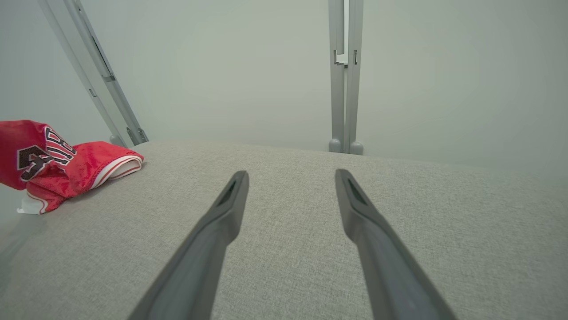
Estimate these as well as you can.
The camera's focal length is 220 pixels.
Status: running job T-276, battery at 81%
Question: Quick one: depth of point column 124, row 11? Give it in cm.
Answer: ~76.3 cm

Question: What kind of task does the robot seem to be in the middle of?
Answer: Probably handling or folding clothing

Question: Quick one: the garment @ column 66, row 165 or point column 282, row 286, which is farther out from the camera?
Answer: the garment @ column 66, row 165

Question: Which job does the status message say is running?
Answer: The status message says job T-276 is running.

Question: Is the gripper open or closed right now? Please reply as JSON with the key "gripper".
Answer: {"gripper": "open"}

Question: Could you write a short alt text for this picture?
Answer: A two-fingered gripper reaches over a pale speckled surface with a crumpled red piece of clothing off to the left.

